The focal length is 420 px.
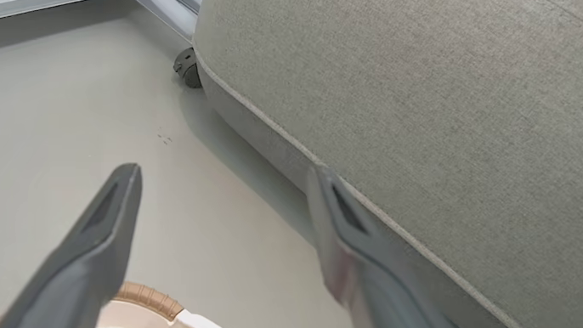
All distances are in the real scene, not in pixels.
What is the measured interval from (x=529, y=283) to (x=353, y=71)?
21.7 centimetres

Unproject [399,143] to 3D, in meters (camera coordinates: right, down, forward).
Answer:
(0.088, -0.018, 0.370)

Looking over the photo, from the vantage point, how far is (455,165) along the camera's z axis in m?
0.353

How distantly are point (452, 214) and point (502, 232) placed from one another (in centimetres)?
3.7

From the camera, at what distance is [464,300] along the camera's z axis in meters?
0.409

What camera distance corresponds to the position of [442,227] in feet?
1.258

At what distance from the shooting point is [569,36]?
11.94 inches

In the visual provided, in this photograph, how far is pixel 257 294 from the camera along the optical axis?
1.442ft

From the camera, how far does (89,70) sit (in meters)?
0.555

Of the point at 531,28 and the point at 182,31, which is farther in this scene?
the point at 182,31

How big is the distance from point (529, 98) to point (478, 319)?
0.212 m

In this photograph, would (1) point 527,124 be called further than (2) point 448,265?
No

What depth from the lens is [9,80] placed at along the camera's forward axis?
1.604 ft

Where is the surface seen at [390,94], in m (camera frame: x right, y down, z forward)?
(0.079, -0.057, 0.357)

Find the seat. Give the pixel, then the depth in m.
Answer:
[517,119], 0.319 m

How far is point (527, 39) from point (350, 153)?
0.519ft

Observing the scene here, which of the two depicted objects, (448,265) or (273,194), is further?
(273,194)

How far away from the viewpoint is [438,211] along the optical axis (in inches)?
14.89
